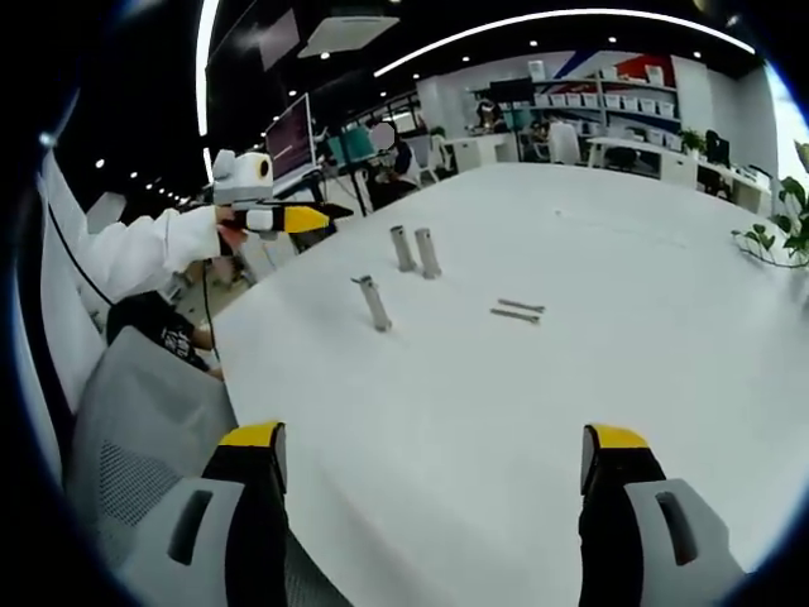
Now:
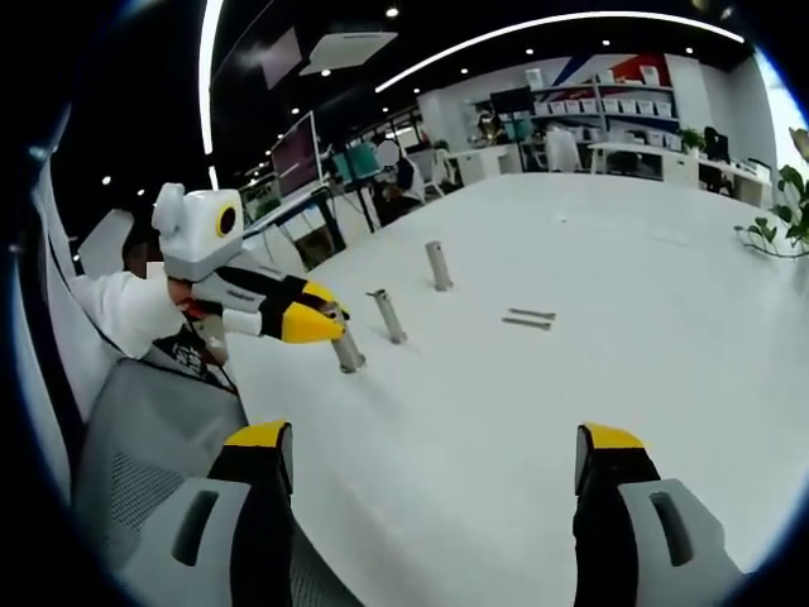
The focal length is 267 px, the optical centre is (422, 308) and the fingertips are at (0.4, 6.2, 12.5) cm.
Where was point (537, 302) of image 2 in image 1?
[527, 296]
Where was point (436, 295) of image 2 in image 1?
[424, 283]
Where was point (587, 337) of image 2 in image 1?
[577, 333]
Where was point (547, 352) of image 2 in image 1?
[536, 346]
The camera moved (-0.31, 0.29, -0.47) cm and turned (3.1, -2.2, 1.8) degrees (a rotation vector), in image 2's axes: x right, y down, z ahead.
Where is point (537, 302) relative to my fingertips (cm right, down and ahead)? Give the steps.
In image 1: (527, 296)
Lens distortion: small
With the camera's turn undone = (527, 296) rotated by (-3.1, 2.2, -1.8) degrees = (539, 307)
Shift in y = 307 - 302 = 5 px, too small to triangulate
Depth: about 28.4 cm
Right of the camera: about 13.0 cm
Down from the camera: about -0.6 cm
From the fingertips = (right, down, depth) - fingertips = (13.0, -0.6, 28.4) - (0.4, 6.2, 12.5) = (12.6, -6.8, 15.9) cm
Between the fingers? no
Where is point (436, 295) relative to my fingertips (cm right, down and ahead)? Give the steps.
In image 1: (424, 283)
Lens distortion: small
With the camera's turn undone = (424, 283) rotated by (-3.1, 2.2, -1.8) degrees = (434, 297)
Shift in x = 434 - 436 = -2 px, too small to triangulate
Depth: about 35.6 cm
Right of the camera = (x - centre x) * depth / focal length = (436 - 422) * 35.6 / 267 = 1.9 cm
Down from the camera = (y - centre y) * depth / focal length = (295 - 308) * 35.6 / 267 = -1.7 cm
From the fingertips = (right, down, depth) - fingertips = (1.9, -1.7, 35.6) - (0.4, 6.2, 12.5) = (1.5, -7.9, 23.1) cm
Between the fingers? no
